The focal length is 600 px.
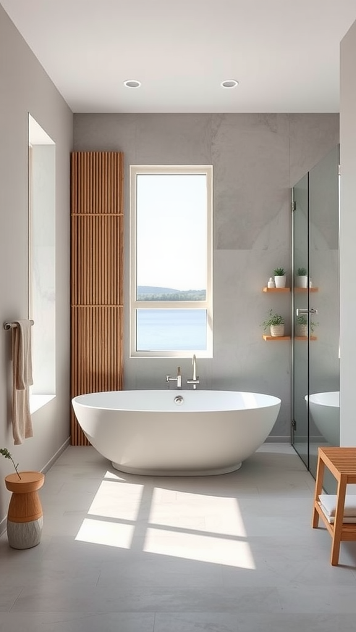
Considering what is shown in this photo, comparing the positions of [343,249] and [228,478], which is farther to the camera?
[228,478]

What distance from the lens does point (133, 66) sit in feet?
13.9

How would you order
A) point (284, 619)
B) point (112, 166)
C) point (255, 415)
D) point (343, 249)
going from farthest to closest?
point (112, 166) → point (255, 415) → point (343, 249) → point (284, 619)

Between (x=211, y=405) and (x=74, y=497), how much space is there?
158cm

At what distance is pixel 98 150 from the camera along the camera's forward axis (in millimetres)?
5301

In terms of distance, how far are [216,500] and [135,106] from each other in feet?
10.8

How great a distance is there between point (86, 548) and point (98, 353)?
7.82 ft

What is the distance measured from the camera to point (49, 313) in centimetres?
468

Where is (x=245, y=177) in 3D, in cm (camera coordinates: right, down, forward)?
(59, -123, 530)

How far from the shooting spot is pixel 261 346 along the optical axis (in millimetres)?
5348

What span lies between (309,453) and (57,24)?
133 inches

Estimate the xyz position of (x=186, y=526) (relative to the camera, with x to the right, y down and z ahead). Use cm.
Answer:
(5, 120, 339)

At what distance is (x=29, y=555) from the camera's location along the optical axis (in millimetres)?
3014

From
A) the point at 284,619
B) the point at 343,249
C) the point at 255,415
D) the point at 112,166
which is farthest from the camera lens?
the point at 112,166

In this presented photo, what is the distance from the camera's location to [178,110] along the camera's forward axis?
17.0 ft

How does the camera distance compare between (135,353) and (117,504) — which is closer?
(117,504)

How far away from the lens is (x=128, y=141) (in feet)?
17.3

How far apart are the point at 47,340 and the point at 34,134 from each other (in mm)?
1557

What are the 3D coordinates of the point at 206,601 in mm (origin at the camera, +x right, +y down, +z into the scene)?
(122, 1217, 2545)

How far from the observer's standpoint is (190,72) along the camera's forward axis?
434 centimetres

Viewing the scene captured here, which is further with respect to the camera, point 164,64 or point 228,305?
point 228,305

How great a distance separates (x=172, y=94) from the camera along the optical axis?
15.8 ft

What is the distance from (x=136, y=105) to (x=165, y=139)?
1.29ft
